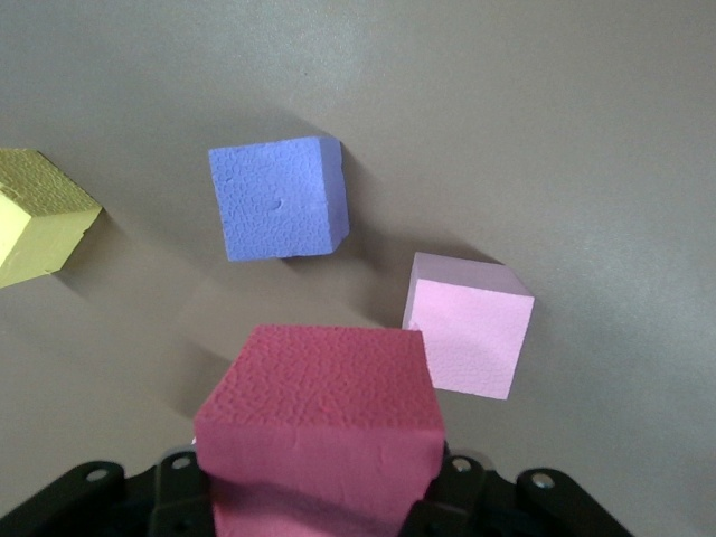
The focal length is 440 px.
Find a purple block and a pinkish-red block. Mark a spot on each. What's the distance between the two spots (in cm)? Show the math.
Purple block: pixel (280, 189), depth ≈ 22.0 cm
Pinkish-red block: pixel (324, 413), depth ≈ 10.4 cm
Offset in the image plane ≈ 8.3 cm
Depth offset = 22.0 - 10.4 = 11.6 cm
Straight-line distance = √(offset in the image plane² + depth offset²) = √(8.3² + 11.6²) = 14.3 cm
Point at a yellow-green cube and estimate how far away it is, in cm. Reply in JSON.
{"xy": [48, 213], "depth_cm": 25.6}
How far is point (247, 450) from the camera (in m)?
0.101
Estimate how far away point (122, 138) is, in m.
0.284
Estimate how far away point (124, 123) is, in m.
0.281
